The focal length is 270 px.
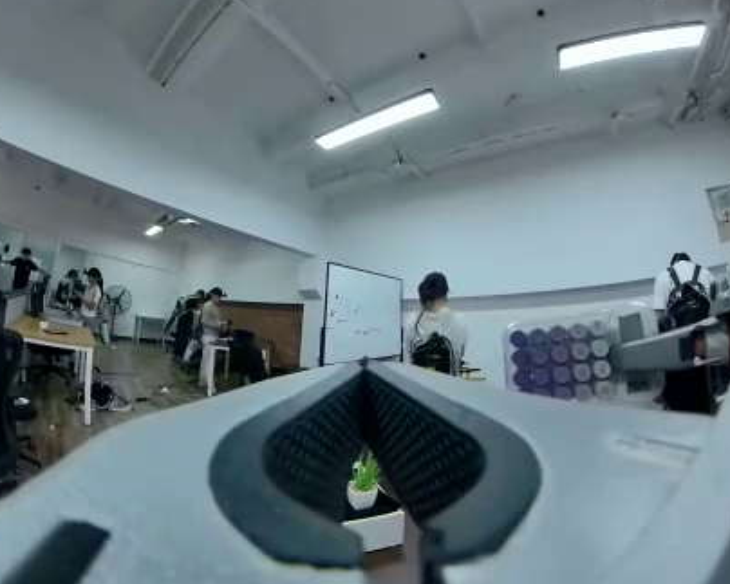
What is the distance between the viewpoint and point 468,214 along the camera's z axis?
2.88 metres

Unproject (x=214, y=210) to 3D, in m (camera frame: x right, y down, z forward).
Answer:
(-1.618, -0.819, 2.577)

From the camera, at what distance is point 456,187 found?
2970 mm

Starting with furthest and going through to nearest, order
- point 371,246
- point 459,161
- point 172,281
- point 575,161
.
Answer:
1. point 172,281
2. point 371,246
3. point 459,161
4. point 575,161

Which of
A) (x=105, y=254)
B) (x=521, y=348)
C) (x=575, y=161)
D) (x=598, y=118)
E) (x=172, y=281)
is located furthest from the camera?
(x=172, y=281)

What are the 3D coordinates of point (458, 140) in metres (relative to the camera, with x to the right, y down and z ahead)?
(1.038, -1.612, 2.578)

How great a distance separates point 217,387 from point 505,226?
4237 mm

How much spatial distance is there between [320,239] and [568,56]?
3.56 m

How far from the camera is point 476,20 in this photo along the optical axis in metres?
1.31

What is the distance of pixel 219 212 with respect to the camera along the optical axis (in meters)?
2.63

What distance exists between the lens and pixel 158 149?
198.7 centimetres

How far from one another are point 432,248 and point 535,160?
1535 millimetres

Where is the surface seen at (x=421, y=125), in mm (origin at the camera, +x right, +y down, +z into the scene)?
(643, -1782, 2572)

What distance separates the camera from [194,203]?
2388mm

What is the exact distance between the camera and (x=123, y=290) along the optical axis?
14.836 feet

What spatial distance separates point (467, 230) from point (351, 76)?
2.03 m

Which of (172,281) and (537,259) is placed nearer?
(537,259)

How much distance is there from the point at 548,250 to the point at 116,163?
416.2 cm

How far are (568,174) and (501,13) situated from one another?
67.72 inches

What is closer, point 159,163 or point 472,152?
point 159,163

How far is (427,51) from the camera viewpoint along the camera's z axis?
173.7 cm

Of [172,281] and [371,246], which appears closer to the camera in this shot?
[371,246]

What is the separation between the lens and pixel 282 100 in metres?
2.35
